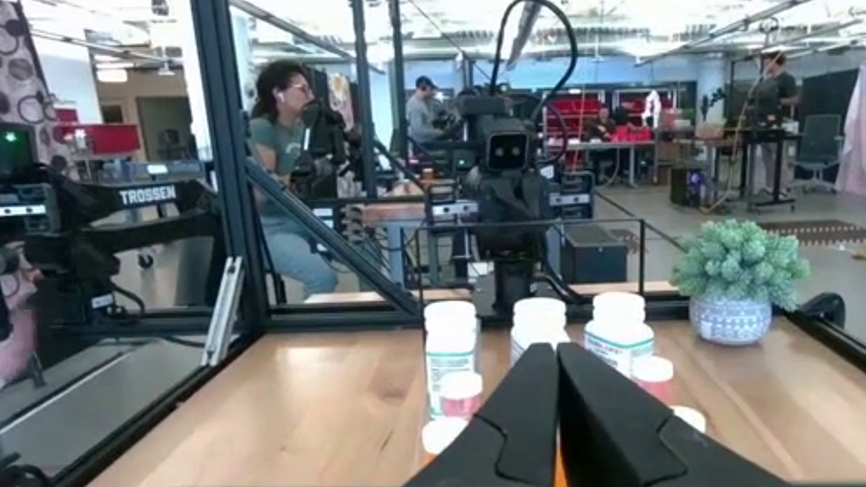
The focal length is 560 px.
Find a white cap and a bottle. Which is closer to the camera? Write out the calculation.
White cap: at (654, 369), depth ≈ 36.6 cm
Bottle: at (619, 338), depth ≈ 42.5 cm
Comparison: 36.6 < 42.5
Answer: white cap
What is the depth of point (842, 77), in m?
5.031
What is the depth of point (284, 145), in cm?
205.8
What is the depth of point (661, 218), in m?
4.854
